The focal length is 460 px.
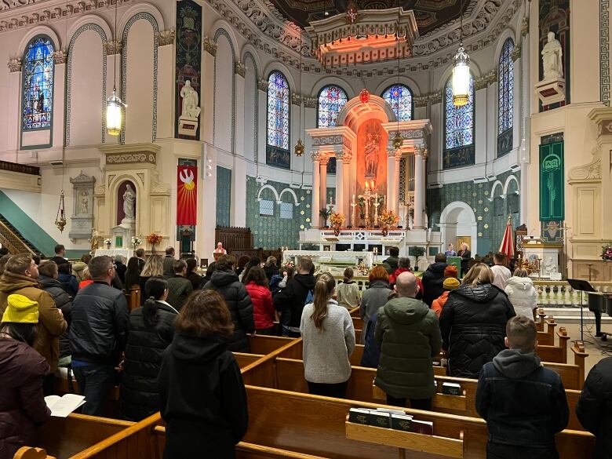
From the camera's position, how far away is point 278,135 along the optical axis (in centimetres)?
2066

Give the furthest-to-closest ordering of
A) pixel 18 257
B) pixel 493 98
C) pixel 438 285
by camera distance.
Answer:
pixel 493 98 > pixel 438 285 > pixel 18 257

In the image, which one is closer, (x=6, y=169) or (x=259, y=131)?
(x=6, y=169)

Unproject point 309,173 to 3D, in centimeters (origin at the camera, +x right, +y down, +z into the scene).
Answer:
(17, -265, 2152)

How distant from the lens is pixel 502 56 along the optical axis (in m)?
17.0

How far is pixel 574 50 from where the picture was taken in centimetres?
1191

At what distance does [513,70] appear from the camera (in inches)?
620

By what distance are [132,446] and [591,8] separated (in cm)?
1426

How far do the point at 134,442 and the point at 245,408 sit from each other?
75 centimetres

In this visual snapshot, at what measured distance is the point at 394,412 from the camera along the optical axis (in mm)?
2451

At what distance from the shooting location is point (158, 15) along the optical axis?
15.7m

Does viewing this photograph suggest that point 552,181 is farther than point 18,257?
Yes

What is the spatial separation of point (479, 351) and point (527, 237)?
10.1 meters

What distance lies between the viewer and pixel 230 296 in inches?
164

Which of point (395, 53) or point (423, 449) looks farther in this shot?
point (395, 53)

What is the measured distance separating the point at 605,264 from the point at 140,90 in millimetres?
14991

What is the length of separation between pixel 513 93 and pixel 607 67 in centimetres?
421

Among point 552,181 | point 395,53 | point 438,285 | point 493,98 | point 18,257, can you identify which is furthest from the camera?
point 493,98

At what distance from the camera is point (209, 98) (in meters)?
16.1

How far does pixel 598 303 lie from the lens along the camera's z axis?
22.7 ft

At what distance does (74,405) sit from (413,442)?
6.19 feet

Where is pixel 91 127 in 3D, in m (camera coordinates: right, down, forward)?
(-7.87, -3.74, 16.83)

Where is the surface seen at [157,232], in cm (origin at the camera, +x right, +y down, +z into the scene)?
(-498, 11, 1538)
